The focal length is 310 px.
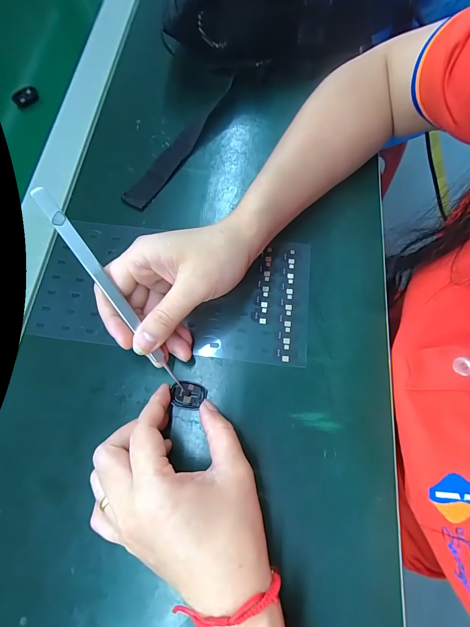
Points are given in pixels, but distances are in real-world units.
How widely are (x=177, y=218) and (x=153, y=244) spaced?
107 mm

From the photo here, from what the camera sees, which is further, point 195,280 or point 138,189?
point 138,189

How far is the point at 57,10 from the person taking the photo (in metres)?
1.00

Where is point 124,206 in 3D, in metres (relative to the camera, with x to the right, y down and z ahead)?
(-0.106, -0.103, 0.299)

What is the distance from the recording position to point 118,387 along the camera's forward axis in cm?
24.5

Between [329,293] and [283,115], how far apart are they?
0.22m

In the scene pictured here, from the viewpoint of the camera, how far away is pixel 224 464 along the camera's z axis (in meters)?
0.19

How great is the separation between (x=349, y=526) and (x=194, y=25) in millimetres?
480

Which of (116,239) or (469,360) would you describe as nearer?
(469,360)

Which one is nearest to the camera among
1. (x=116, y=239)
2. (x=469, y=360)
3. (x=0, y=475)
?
(x=469, y=360)

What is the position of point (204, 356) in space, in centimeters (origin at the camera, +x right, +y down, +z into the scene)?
(-2.4, 3.4, 25.1)

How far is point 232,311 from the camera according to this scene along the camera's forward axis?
26.3cm

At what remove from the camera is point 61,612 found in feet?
0.65

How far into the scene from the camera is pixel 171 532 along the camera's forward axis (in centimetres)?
15.8

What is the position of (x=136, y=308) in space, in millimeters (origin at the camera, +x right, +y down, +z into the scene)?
(-73, -4, 231)

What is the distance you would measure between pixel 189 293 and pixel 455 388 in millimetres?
181

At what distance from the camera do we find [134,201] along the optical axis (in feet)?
0.99

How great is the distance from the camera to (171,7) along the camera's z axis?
0.30 metres

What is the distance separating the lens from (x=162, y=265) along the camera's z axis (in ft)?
0.68

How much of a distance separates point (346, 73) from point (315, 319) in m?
0.21

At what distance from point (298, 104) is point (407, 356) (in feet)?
0.97

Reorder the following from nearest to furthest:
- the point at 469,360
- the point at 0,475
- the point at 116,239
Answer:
the point at 469,360
the point at 0,475
the point at 116,239

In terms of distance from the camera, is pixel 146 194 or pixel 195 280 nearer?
pixel 195 280
